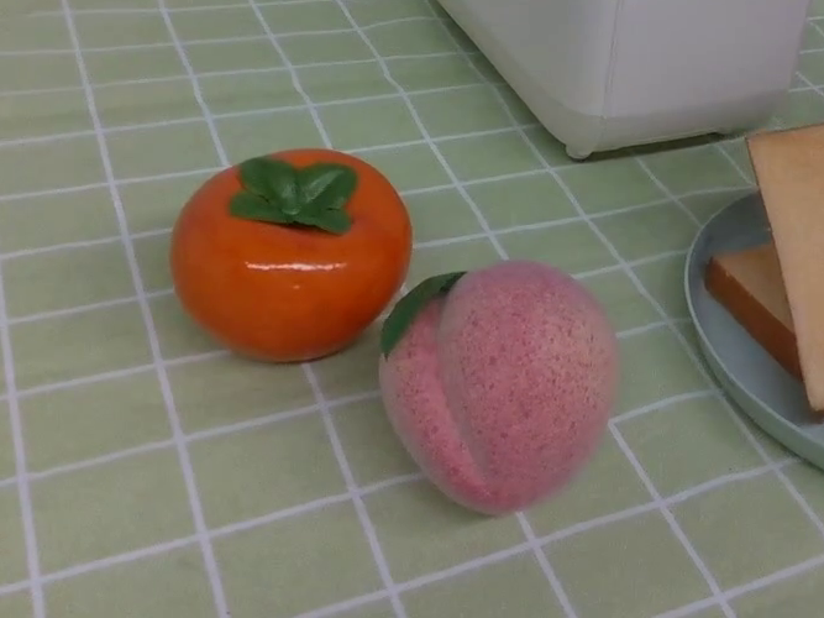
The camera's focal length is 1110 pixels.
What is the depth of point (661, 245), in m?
0.500
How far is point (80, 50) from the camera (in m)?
0.568
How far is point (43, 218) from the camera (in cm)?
45.7
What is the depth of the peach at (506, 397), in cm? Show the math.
Physical size ≈ 7.4 cm
Endpoints: (474, 271), (534, 503)
Apparent size = √((534 − 474)² + (503 − 271)²) = 240 px
Distance = focal length × physical size / apparent size = 1110 × 7.4 / 240 = 34.2 cm
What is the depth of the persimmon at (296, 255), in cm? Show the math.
Physical size ≈ 8.2 cm
Endpoints: (169, 255), (410, 255)
Apparent size = 410 − 169 = 241 px
Distance = focal length × physical size / apparent size = 1110 × 8.2 / 241 = 37.8 cm
